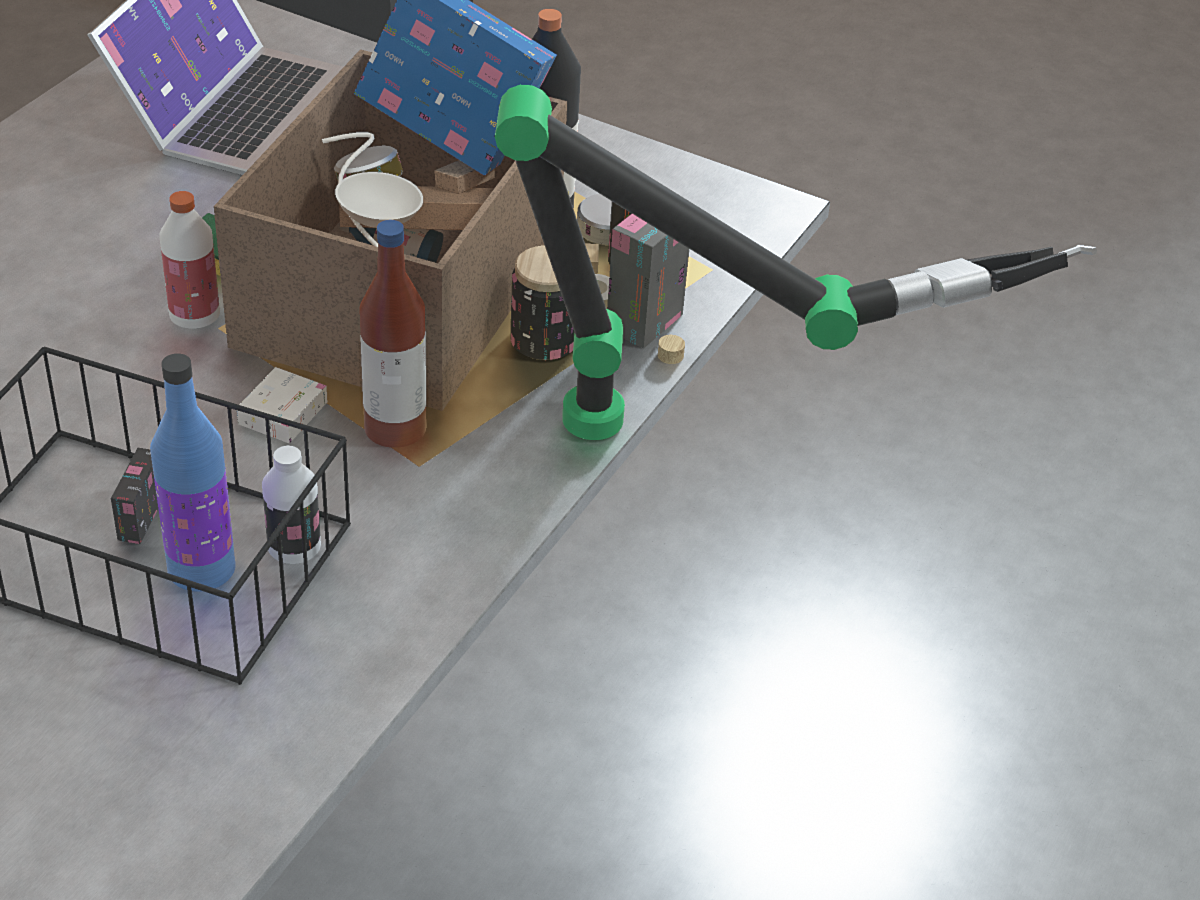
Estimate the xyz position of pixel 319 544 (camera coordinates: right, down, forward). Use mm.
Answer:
(-321, 108, 2218)

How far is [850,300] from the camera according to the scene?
2148mm

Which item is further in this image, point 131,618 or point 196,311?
point 196,311

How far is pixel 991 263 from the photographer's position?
2226 mm

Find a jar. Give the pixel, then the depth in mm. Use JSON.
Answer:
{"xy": [538, 309], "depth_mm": 2431}

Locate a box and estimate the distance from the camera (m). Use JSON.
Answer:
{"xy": [646, 280], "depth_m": 2.448}

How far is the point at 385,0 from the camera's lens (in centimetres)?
445.4

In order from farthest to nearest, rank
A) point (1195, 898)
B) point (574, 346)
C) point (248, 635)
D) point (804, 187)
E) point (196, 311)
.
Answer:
1. point (804, 187)
2. point (1195, 898)
3. point (196, 311)
4. point (574, 346)
5. point (248, 635)

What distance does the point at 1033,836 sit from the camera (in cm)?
314.3

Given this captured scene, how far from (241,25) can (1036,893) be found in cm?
183.3

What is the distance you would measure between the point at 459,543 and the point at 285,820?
0.427m

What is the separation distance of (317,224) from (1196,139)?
2819 mm

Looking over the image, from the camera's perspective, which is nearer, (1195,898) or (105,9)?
(1195,898)

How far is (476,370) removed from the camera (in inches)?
97.29

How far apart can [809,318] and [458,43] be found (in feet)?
2.085

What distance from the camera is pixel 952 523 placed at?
3673mm

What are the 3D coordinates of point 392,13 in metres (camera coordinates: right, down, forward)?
(-0.264, -0.554, 2.462)

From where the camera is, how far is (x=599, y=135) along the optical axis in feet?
9.466

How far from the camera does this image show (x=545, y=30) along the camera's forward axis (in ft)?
8.290
